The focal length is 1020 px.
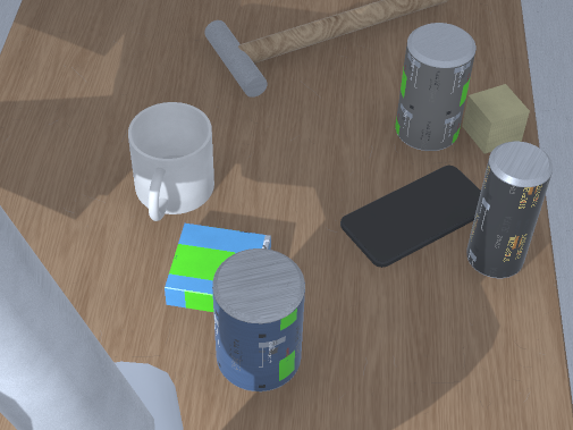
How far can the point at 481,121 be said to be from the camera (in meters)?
1.046

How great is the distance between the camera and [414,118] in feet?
3.381

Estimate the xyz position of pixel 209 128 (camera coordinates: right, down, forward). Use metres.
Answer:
(-0.074, -0.083, 0.970)

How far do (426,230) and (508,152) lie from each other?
0.138 meters

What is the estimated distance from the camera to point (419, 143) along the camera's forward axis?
105.2 centimetres

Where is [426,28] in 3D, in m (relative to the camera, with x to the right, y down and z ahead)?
(0.137, -0.183, 1.001)

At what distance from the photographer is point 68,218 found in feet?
3.255

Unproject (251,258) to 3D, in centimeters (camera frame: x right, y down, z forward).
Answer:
(-2.9, 3.5, 82.6)

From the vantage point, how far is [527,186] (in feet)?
2.809

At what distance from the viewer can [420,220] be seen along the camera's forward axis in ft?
3.247

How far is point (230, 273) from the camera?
0.815 meters

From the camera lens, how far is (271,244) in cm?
97.7

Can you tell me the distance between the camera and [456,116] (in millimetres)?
1031
